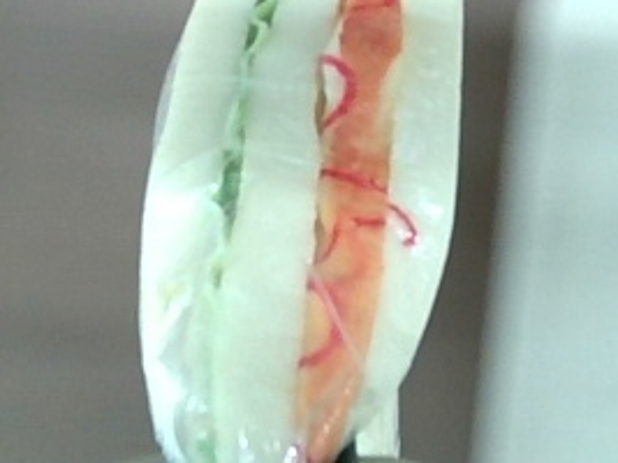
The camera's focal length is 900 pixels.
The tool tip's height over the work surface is 5.6 inches.
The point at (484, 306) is 0.0 inches above the work surface.
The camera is 11.3 inches above the work surface.
